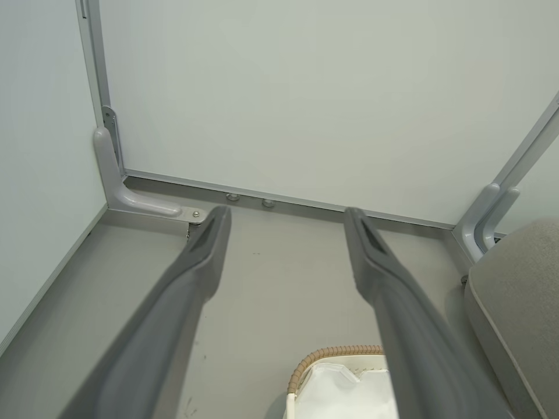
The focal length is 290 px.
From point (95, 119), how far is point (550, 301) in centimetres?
86.2

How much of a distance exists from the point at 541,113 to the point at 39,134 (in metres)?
0.995

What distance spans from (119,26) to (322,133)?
48.0cm

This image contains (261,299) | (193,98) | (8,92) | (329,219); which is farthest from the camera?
(329,219)

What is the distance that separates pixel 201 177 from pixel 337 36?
47.0cm

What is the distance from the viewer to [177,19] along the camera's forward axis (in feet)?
1.825

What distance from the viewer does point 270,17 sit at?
1.808ft

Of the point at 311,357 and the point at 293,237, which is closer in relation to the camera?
the point at 311,357

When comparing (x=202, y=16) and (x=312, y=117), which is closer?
(x=202, y=16)

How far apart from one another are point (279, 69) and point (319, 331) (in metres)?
0.535

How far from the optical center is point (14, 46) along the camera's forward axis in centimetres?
33.7

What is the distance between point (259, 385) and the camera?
42.5cm

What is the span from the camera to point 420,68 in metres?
0.598

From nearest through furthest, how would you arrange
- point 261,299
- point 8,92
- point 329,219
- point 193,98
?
point 8,92 < point 261,299 < point 193,98 < point 329,219

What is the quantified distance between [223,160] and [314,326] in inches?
18.50

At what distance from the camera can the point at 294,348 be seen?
0.482m

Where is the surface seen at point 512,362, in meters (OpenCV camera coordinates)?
(0.409, 0.268, 0.468)

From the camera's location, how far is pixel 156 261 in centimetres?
54.8

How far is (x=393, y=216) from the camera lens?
2.761 ft

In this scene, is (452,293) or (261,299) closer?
(261,299)

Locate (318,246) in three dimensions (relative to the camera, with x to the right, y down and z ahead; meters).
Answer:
(0.095, 0.089, 0.682)

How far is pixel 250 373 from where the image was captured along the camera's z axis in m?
0.434

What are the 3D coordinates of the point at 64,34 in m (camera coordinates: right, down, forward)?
(-0.326, -0.266, 0.424)
